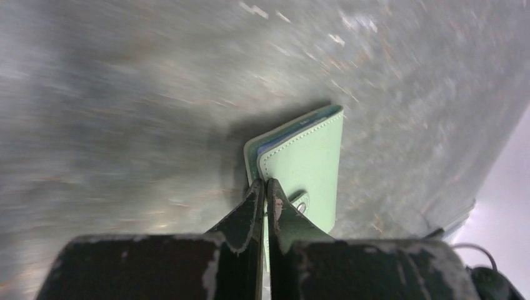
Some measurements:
Side of the sage-green card holder at (293,154) with respect to the end effector: left or right?
A) left B) right
=> B
From the fingertips, how far forward (along the gripper axis) is the sage-green card holder at (293,154)? Report lengths in meters.
=> 0.017m
